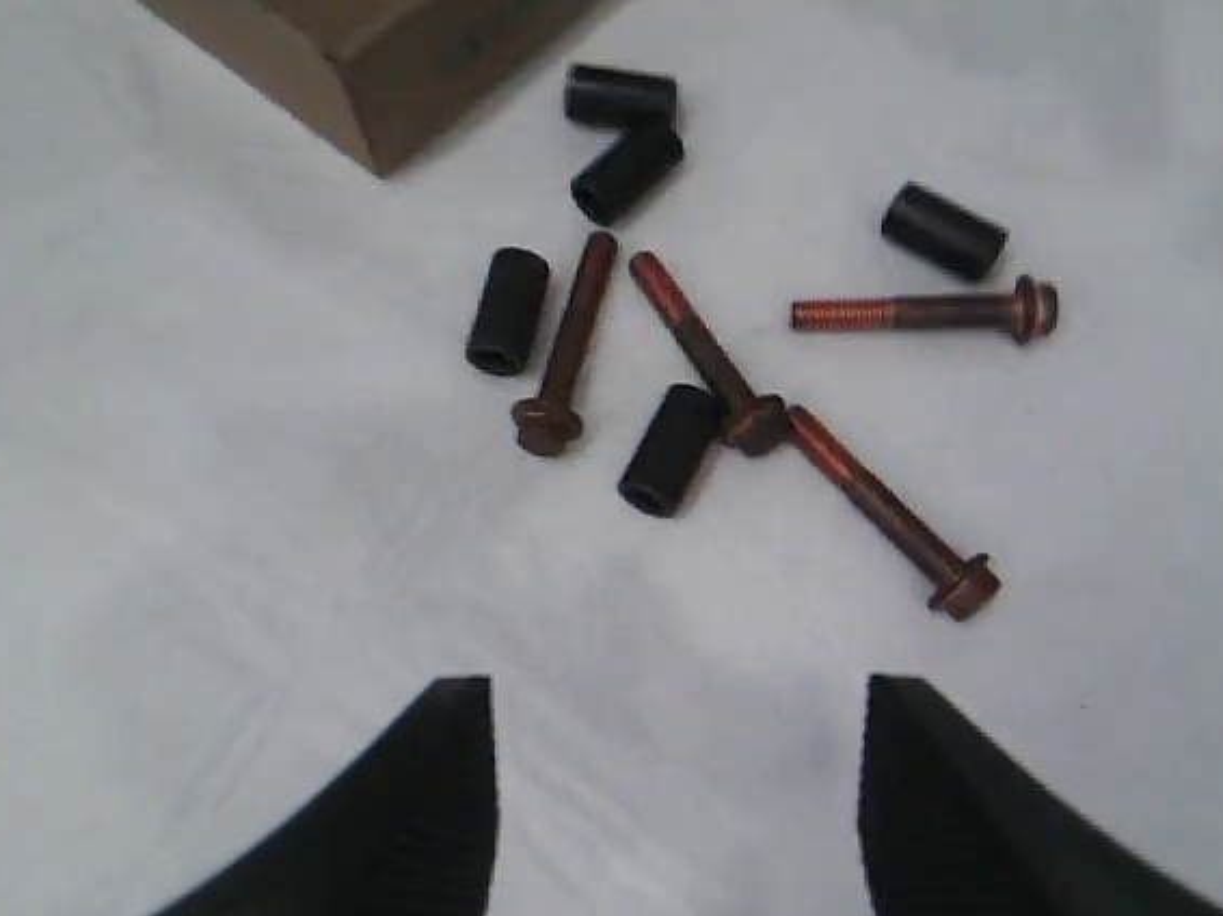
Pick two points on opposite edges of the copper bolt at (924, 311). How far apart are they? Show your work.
Physical span ≈ 6.9 cm
Endpoints: (794, 311), (1057, 311)
Apparent span = 1057 − 794 = 263 px
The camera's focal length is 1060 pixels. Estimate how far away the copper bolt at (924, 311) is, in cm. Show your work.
Distance = focal length × physical span / apparent span = 1060 × 6.9 / 263 = 27.8 cm
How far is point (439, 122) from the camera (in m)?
0.311
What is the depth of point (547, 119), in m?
0.316
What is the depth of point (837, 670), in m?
0.254
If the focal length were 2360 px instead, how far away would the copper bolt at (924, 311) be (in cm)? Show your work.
Distance = focal length × physical span / apparent span = 2360 × 6.9 / 263 = 61.9 cm
